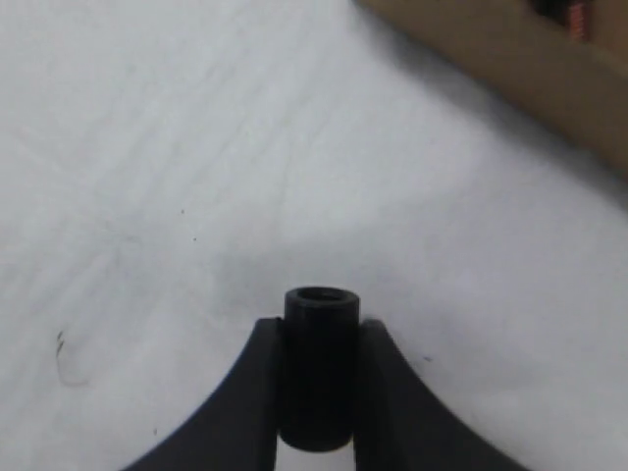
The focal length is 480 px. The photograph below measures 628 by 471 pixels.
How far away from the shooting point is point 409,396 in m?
0.082

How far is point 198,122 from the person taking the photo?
174 mm

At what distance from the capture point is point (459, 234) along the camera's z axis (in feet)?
0.594

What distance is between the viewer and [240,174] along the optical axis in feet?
0.579

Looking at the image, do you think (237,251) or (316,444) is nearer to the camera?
(316,444)

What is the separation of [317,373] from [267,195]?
0.082 meters

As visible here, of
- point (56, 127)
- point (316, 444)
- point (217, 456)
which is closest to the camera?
point (217, 456)

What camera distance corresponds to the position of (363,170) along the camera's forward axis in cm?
17.7

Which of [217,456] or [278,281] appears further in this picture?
[278,281]

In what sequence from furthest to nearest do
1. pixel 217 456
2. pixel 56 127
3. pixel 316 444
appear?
pixel 56 127, pixel 316 444, pixel 217 456

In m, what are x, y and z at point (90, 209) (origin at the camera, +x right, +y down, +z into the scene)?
(-0.084, -0.002, 0.177)

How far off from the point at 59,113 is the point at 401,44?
124 millimetres

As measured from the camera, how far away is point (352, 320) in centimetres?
11.3

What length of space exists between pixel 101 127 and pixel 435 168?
122mm

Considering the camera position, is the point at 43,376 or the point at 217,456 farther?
the point at 43,376

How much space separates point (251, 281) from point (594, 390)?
0.140 m

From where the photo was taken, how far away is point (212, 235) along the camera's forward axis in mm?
179

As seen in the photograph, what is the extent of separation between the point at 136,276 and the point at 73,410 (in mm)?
58

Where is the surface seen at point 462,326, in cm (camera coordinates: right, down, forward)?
(5.5, 4.3, 18.5)

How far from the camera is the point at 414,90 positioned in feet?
0.572

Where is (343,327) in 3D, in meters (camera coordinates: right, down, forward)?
(0.005, 0.026, 0.111)

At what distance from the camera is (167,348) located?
0.184 m

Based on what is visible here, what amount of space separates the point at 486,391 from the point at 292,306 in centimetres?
11.3
